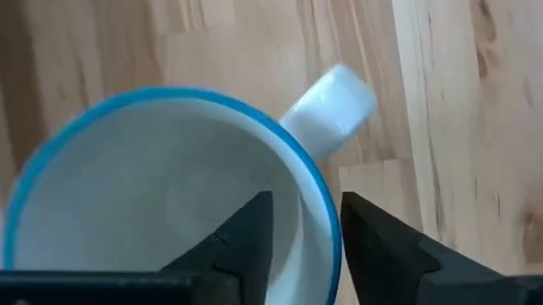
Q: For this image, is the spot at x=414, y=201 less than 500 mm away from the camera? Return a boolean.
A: true
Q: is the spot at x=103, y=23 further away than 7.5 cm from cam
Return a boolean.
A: true
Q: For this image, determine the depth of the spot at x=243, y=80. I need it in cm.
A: Roughly 18.7 cm.
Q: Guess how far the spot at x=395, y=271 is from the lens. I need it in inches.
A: I'd estimate 2.7 in.
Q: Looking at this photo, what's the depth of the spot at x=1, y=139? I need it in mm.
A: 150 mm from the camera.
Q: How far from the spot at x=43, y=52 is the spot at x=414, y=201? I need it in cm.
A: Somewhere around 22.5 cm.
